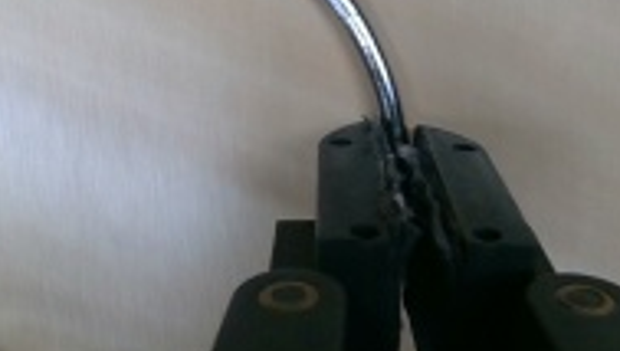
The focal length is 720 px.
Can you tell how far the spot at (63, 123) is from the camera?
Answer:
10.8cm
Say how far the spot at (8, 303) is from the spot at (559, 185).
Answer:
8.9cm
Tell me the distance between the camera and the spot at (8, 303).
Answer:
11.5cm
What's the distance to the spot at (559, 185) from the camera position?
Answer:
11.0cm
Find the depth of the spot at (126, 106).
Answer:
10.7cm
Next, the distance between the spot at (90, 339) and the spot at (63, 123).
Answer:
3.6cm
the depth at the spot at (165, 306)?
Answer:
11.5cm
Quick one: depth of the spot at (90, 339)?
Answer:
11.7cm
